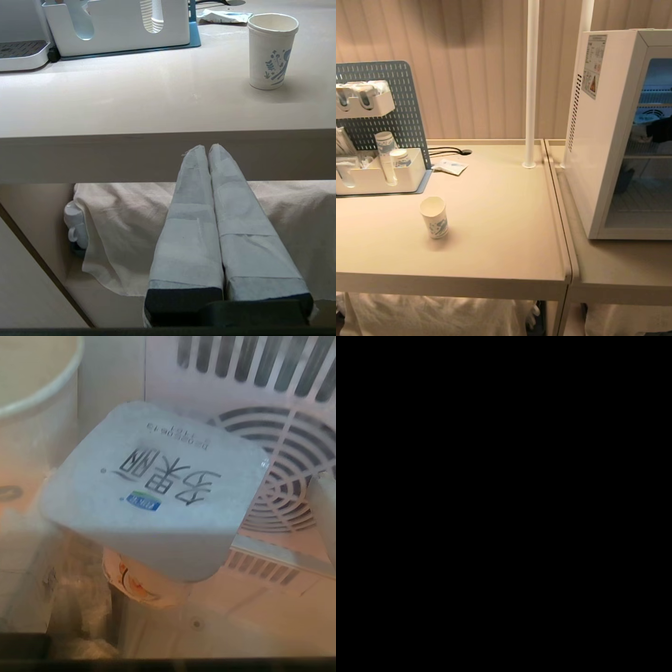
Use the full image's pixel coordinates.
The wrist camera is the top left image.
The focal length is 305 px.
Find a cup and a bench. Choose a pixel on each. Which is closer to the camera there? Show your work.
Cup: at (271, 50), depth ≈ 42.7 cm
Bench: at (69, 103), depth ≈ 49.9 cm
Compare the depths: 42.7 < 49.9
Closer: cup
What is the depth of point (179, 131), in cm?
41.4
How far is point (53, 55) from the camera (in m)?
0.623
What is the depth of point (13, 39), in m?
0.661
